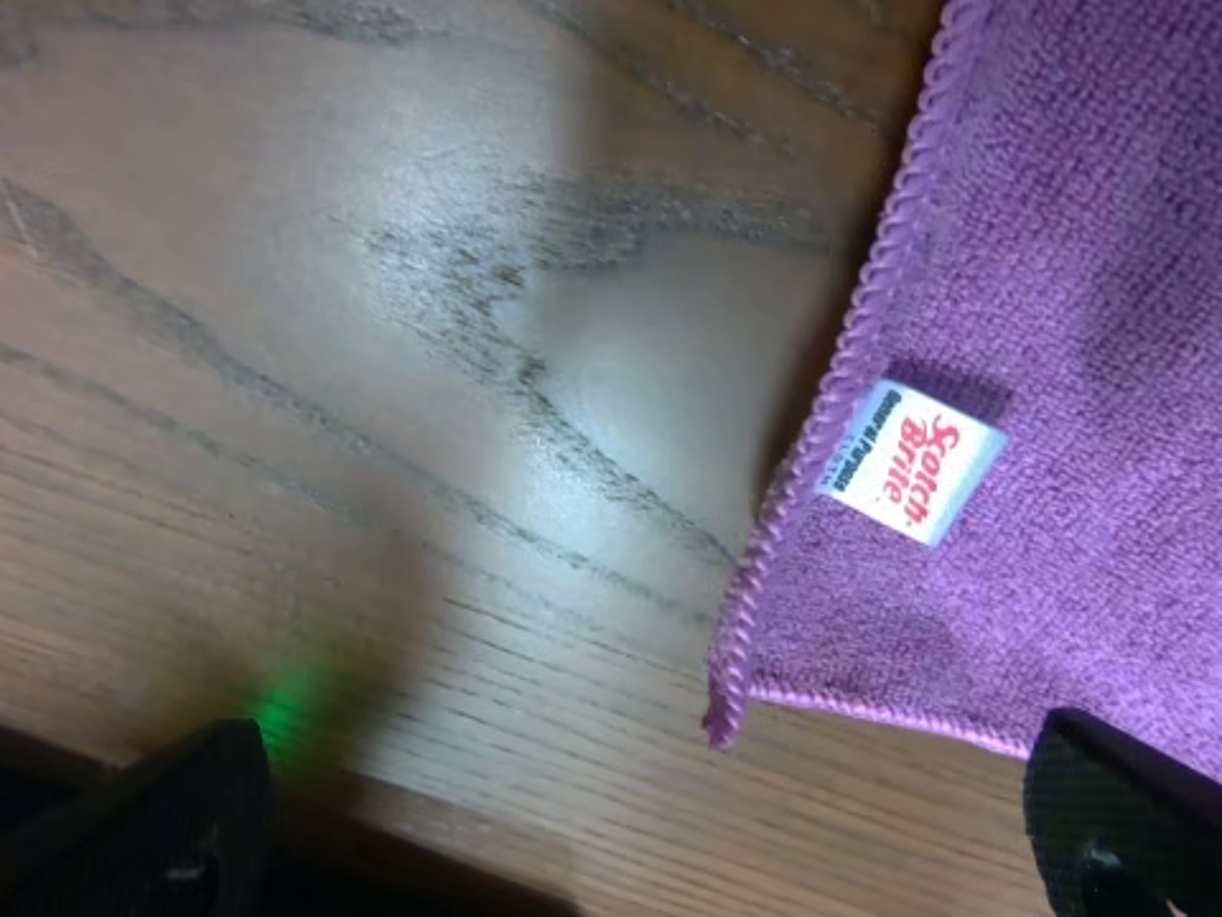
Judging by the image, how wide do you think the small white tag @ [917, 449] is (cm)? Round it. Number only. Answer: 2
